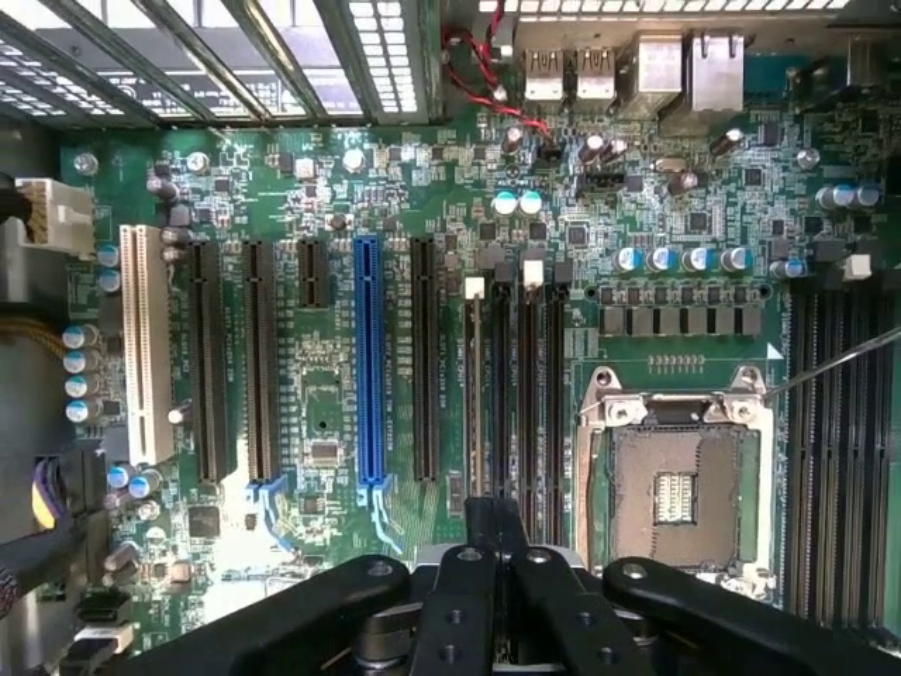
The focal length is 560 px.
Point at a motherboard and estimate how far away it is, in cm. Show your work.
Pixel: (363, 330)
Edges: (75, 378), (797, 330)
Size in the image = √((797 - 75)² + (378 - 330)²) = 724 px
Actual size ≈ 27.2 cm
Distance from the camera = focal length · actual size / size in the image = 560 · 27.2 / 724 = 21.0 cm
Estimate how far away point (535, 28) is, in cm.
17.4
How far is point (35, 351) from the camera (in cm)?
19.9
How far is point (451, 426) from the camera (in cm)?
21.2
